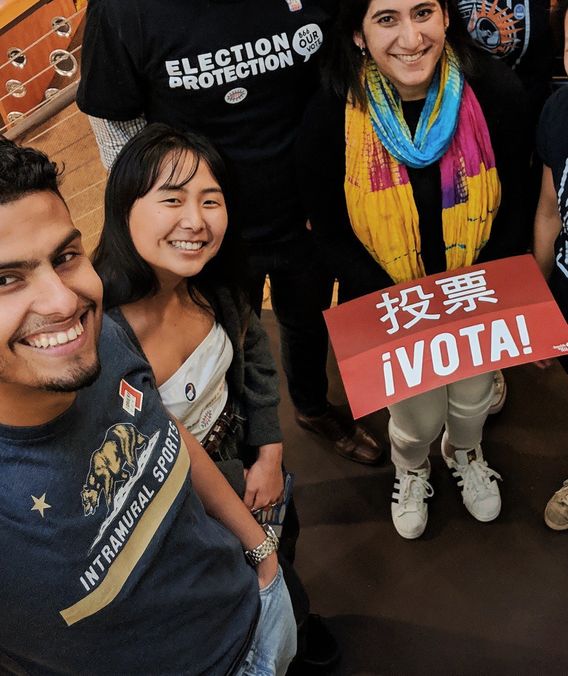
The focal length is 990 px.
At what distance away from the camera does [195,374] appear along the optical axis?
1847mm

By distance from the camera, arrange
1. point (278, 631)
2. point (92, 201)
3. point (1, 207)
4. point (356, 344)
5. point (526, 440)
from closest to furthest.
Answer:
point (1, 207)
point (278, 631)
point (356, 344)
point (526, 440)
point (92, 201)

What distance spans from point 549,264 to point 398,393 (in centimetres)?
61

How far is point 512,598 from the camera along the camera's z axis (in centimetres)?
268

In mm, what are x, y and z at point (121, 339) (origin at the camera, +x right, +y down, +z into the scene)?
(-248, 2, 1535)

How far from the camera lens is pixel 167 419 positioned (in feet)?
4.99

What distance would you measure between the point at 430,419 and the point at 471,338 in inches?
21.9

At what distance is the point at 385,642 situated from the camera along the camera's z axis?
2.67 m

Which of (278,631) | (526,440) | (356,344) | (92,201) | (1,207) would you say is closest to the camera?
(1,207)

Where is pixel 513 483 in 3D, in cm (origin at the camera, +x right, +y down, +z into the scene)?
(69, 44, 294)

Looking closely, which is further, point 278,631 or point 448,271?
point 448,271

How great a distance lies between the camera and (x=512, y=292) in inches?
83.5

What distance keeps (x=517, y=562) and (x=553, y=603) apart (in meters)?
0.16

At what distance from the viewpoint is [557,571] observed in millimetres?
2716

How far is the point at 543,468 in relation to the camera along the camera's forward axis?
2956 mm

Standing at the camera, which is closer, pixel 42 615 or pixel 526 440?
pixel 42 615

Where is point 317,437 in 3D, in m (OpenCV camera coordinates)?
(0.11, 0.32, 3.18)

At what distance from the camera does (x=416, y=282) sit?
2.20 m

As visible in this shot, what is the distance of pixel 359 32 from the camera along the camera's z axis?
205cm

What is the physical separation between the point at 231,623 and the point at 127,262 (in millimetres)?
649

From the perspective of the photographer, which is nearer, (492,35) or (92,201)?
(492,35)

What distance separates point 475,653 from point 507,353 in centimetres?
100

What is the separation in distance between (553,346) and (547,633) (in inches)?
39.1
